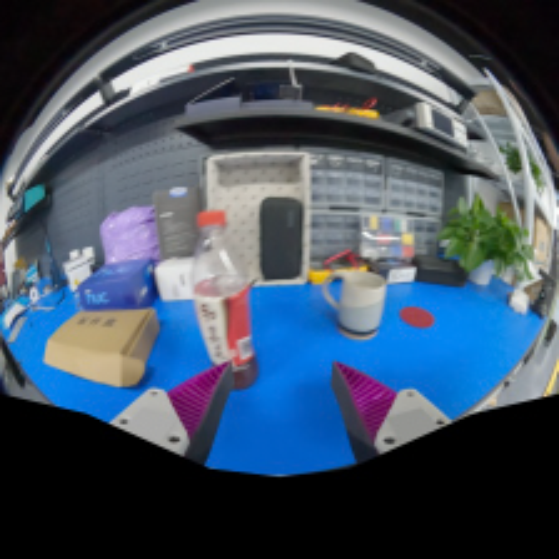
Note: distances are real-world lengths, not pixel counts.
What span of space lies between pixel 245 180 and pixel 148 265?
1.140ft

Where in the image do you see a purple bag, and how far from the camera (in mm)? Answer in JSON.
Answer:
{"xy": [131, 235], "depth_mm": 516}

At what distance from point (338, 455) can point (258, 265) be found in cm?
54.3

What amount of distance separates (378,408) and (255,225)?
1.880ft

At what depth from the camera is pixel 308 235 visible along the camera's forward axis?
544mm

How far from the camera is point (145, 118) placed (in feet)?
1.814

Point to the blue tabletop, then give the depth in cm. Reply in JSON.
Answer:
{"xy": [313, 375], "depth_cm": 29.9}

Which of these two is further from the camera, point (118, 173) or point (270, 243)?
point (118, 173)

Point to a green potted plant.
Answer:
(485, 240)

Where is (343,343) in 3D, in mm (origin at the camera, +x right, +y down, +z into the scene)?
(110, 115, 364)

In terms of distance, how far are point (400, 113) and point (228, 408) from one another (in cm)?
80.1

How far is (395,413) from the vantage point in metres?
0.071

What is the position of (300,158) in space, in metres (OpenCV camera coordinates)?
(0.050, -0.304, 0.494)

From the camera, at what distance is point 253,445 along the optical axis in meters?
0.192

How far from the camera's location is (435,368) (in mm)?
271

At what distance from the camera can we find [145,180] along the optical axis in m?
0.667

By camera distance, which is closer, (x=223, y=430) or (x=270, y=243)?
(x=223, y=430)

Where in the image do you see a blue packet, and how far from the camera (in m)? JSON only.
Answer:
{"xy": [116, 285], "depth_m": 0.384}

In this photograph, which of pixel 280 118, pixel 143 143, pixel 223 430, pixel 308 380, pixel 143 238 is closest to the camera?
pixel 223 430

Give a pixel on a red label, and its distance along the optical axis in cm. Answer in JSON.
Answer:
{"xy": [225, 305], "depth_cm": 21.6}

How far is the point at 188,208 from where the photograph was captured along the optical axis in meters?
0.532

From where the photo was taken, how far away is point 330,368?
311 millimetres

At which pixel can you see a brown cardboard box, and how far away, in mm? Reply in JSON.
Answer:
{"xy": [103, 345], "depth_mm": 240}
